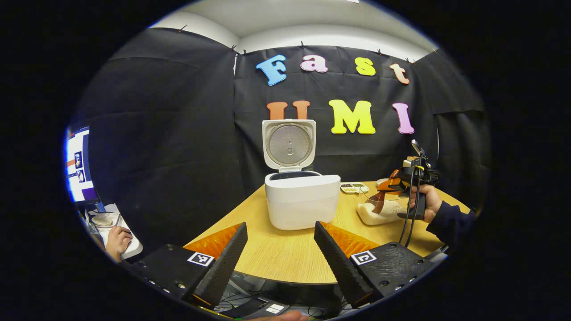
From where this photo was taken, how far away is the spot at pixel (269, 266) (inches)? 9.1 in
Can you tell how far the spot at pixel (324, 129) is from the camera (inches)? 36.1 in
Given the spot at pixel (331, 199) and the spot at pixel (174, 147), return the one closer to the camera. the spot at pixel (331, 199)
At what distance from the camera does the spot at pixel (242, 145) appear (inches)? 39.6 in
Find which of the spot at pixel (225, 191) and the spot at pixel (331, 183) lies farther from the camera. the spot at pixel (225, 191)
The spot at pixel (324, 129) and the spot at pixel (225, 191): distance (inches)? 32.5 in
